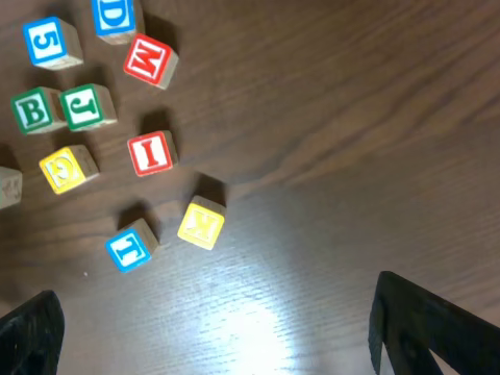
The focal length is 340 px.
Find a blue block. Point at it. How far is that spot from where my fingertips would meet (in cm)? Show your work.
Where the fingertips would meet: at (206, 310), depth ~ 9.5 cm
Blue block: at (128, 251), depth ~ 28.1 cm
Ahead = object depth - fingertip depth = 28.1 - 9.5 = 18.6 cm
Right of the fingertips ~ -6.5 cm
Down from the fingertips ~ 2.0 cm
Distance = sqrt(ahead**2 + right**2 + down**2) = sqrt(18.6**2 + (-6.5)**2 + 2.0**2) = 19.8 cm
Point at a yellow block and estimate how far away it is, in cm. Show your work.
Position in the image: (202, 224)
Edge pixels: (193, 244), (208, 209)
Size in pixels = sqrt((208 - 193)**2 + (244 - 209)**2) = 38 px
True size ~ 3.1 cm
Distance from the camera = focal length * true size / size in pixels = 340 * 3.1 / 38 = 27.7 cm
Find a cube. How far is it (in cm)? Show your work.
Position in the image: (51, 35)
Edge pixels: (29, 50), (77, 37)
Size in pixels = sqrt((77 - 29)**2 + (50 - 37)**2) = 50 px
True size ~ 3.8 cm
Distance from the camera = focal length * true size / size in pixels = 340 * 3.8 / 50 = 25.8 cm
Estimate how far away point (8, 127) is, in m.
0.304
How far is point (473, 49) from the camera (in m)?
0.258
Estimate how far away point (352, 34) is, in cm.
26.5
